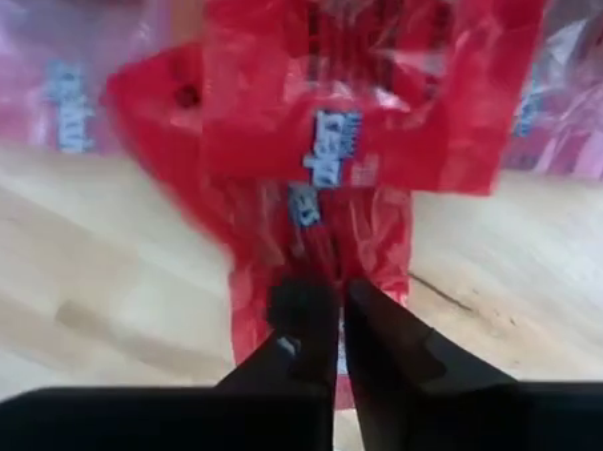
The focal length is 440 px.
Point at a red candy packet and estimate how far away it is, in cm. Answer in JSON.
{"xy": [366, 79], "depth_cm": 7.9}
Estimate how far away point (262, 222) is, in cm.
10.0
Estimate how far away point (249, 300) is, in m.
0.111
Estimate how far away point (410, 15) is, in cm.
7.4
